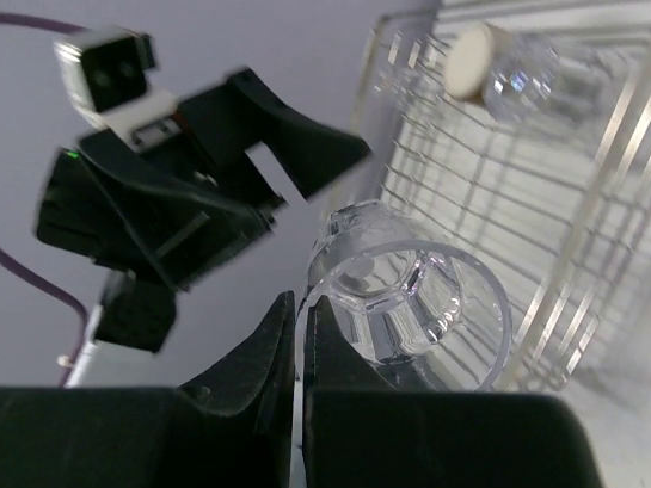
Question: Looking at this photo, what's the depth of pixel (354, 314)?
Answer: 17.2 centimeters from the camera.

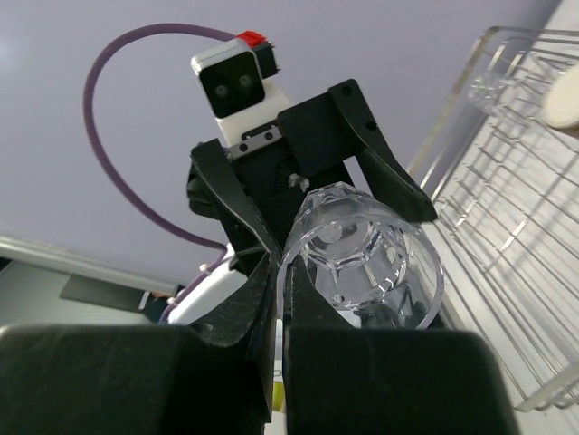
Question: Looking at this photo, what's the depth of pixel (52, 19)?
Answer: 56.4 centimeters from the camera.

